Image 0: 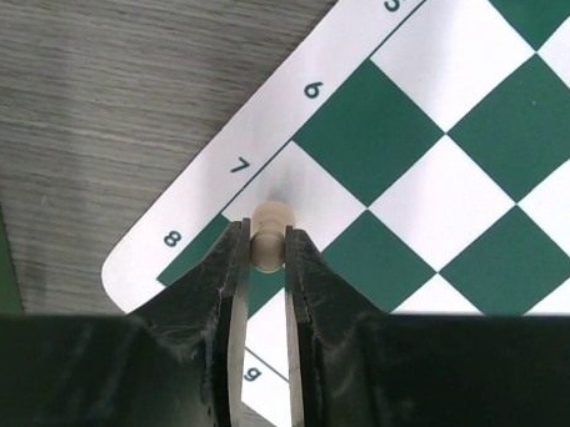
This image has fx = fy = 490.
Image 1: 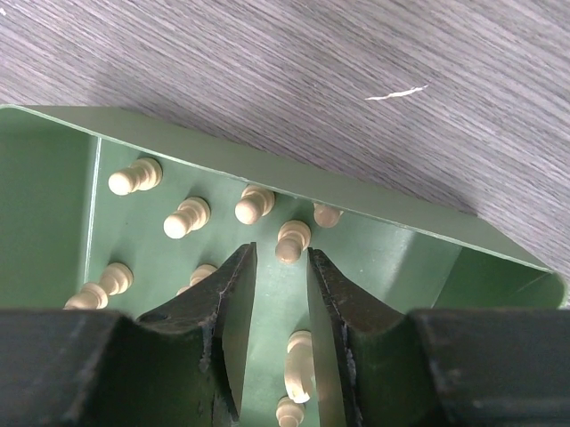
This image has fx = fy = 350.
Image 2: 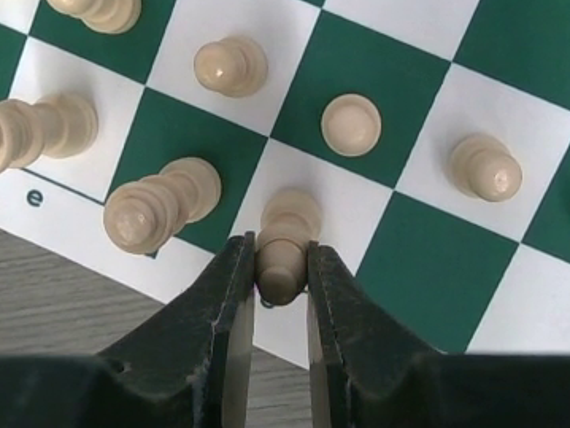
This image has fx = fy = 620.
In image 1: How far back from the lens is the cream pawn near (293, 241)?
I'd estimate 153 millimeters.
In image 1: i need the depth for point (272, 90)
Approximately 157 millimeters.
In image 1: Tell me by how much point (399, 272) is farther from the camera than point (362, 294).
Just about 81 millimeters.
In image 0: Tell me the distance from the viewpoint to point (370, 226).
Roughly 176 millimeters from the viewpoint.
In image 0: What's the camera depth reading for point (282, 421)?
Point (282, 421) sits about 208 millimeters away.
